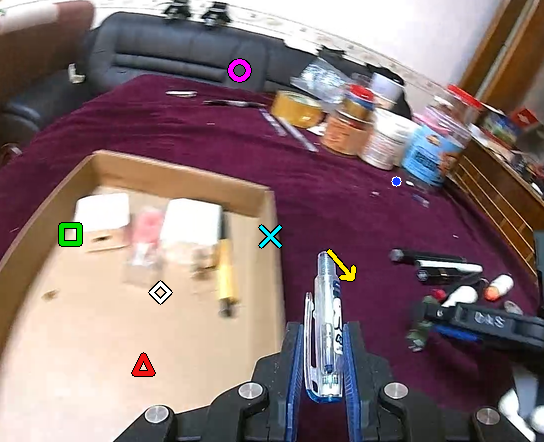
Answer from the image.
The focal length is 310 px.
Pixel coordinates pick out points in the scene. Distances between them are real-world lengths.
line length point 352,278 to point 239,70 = 1.331 m
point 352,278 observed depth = 0.304 m
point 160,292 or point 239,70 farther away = Point 239,70
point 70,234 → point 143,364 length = 0.142 m
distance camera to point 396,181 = 0.549 m
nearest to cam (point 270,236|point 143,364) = Point 143,364
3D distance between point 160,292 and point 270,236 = 0.102 m
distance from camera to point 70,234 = 0.235 m
